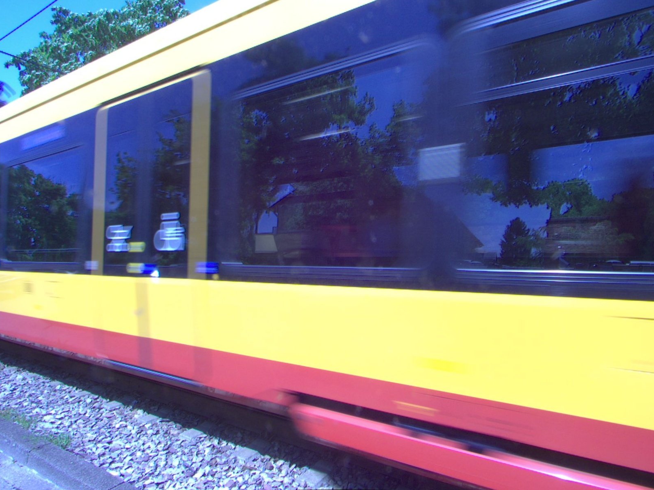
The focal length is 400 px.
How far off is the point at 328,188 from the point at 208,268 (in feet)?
8.64

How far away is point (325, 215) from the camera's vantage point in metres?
5.24

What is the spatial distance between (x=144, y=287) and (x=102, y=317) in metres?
0.79

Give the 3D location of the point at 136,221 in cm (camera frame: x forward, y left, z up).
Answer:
(360, 168, 20)

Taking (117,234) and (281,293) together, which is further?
(117,234)

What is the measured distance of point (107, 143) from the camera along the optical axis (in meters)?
3.89

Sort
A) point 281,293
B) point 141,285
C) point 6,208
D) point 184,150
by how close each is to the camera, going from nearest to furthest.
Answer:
point 281,293 → point 184,150 → point 141,285 → point 6,208

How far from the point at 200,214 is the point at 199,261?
389mm

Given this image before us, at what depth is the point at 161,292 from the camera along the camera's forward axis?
131 inches

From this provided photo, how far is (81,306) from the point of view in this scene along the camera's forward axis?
13.5ft

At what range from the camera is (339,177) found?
5.17m

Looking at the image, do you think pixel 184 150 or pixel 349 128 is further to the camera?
pixel 184 150

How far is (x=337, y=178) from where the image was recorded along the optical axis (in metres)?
5.23

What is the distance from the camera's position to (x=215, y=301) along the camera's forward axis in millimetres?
2968

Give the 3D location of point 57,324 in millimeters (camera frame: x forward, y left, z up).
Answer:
(4433, 2914, -829)

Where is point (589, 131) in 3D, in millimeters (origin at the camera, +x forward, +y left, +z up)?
(3703, -2461, 1019)

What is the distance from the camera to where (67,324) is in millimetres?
4306

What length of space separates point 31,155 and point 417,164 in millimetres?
4751

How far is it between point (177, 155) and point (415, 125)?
80.4 inches

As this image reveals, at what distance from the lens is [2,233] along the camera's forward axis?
565cm

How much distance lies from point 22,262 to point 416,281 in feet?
16.7

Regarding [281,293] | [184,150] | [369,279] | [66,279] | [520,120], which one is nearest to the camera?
[520,120]

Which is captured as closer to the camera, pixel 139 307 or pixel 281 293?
pixel 281 293
